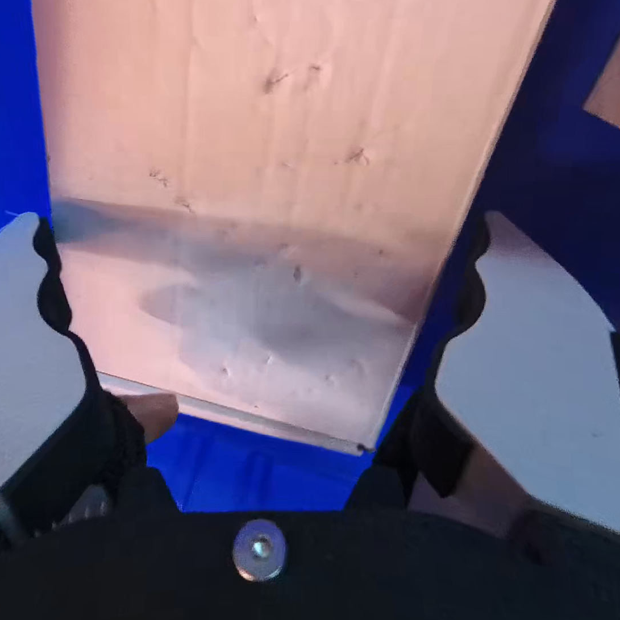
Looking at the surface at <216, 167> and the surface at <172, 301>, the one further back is the surface at <172, 301>.
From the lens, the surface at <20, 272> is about 9.0 centimeters away.
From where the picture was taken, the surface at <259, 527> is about 5.6 centimeters away.
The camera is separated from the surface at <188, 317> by 12.5 centimeters.
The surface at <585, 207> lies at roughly 15.5 centimeters from the camera.
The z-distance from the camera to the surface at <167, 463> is 16.0 centimeters.
